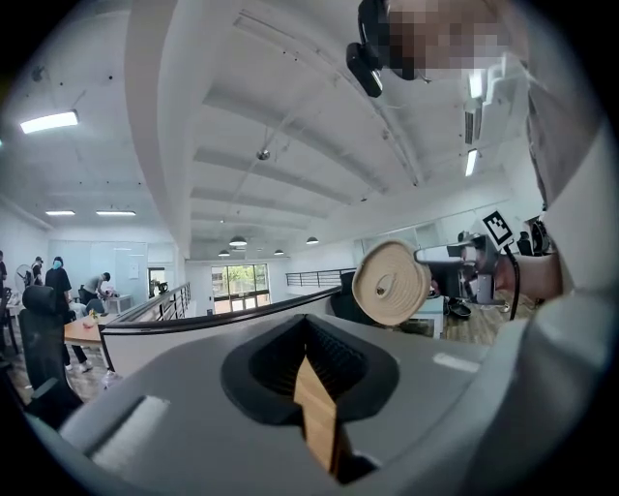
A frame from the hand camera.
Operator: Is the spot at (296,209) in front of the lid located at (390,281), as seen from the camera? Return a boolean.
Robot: False
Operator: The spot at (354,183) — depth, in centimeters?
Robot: 464.3
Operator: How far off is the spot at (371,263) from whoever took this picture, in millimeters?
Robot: 295
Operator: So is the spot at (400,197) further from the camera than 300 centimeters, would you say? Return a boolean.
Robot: True
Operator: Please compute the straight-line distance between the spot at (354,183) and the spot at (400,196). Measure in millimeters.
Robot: 1843
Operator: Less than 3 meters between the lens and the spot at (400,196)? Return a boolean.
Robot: False
